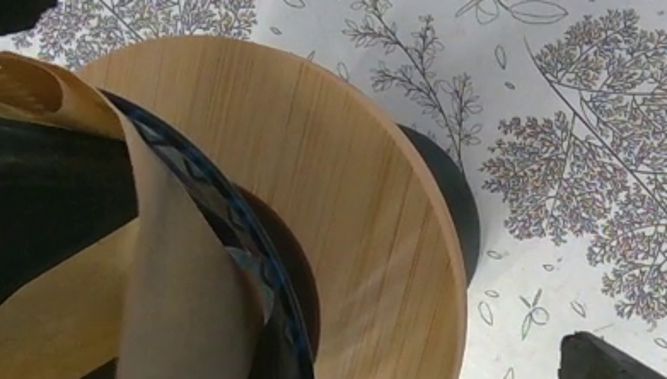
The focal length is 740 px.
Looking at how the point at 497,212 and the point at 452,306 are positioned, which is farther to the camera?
the point at 497,212

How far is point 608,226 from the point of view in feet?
0.886

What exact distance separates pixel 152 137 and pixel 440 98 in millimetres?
197

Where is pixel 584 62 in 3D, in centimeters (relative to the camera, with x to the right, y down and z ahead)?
(9.2, -4.6, 27.0)

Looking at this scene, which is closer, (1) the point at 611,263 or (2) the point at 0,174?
(2) the point at 0,174

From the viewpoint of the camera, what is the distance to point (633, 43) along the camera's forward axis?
10.39 inches

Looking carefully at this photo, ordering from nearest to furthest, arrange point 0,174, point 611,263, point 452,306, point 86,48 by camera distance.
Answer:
1. point 0,174
2. point 452,306
3. point 611,263
4. point 86,48

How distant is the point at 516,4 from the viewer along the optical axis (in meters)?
0.277

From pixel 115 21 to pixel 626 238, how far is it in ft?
0.761

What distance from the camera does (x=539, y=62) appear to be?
0.902ft

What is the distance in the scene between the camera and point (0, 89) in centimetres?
10.6

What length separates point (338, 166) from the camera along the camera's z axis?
152mm

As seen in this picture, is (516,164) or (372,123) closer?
(372,123)

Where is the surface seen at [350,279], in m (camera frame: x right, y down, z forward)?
(0.004, 0.019, 0.151)

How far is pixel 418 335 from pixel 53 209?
7.7 centimetres

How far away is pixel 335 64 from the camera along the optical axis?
302 mm

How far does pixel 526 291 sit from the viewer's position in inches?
11.09

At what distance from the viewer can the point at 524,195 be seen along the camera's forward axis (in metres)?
0.280

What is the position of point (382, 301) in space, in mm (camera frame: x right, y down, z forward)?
(10, 23, 150)

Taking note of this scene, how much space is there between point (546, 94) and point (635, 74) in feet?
0.105

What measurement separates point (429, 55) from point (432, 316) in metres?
0.161

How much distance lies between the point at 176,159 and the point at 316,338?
6.0cm

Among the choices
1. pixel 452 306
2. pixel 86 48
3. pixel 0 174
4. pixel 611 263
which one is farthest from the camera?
pixel 86 48
